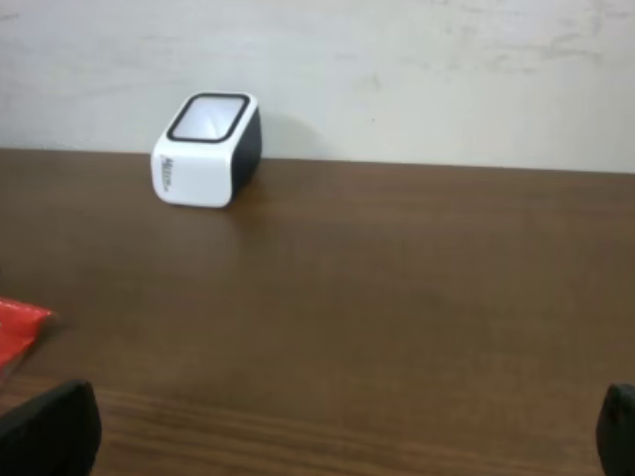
Weighing pixel (253, 321) against pixel (450, 384) for camera distance, the nearer is pixel (450, 384).
The distance between the camera and pixel (388, 199) comes out to 21.4 inches.
From the viewpoint of this photo, pixel (532, 127) is 22.5 inches away.
The distance from the camera to pixel (551, 180) is 22.1 inches.
